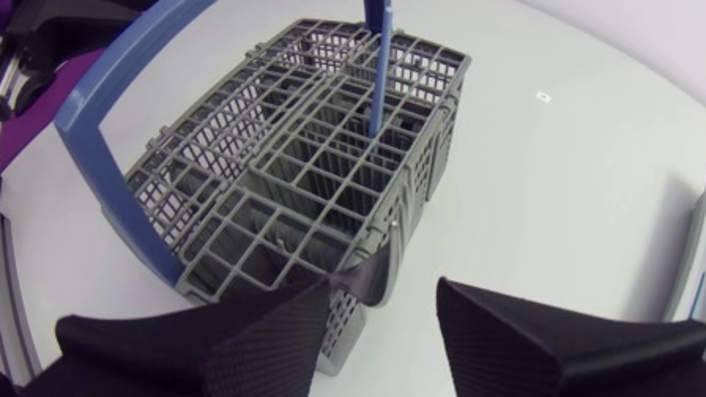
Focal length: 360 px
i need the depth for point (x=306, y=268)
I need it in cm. Point (x=306, y=268) has a depth from the camera of 15.1 centimetres.
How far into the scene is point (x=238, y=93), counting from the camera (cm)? Seen from the camera, point (x=238, y=93) lies at a depth of 21.7 centimetres.
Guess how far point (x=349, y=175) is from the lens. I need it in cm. The camera sees point (x=349, y=175) at a depth of 17.3 centimetres.
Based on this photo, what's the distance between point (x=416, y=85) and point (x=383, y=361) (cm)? Straight-line distance, point (x=416, y=85) to point (x=383, y=361): 18.2 centimetres.
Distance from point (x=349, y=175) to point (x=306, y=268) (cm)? The distance from point (x=306, y=268) to point (x=349, y=175) is 5.0 centimetres.
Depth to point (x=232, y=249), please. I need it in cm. In camera coordinates, point (x=232, y=249) has a depth of 16.5 centimetres.
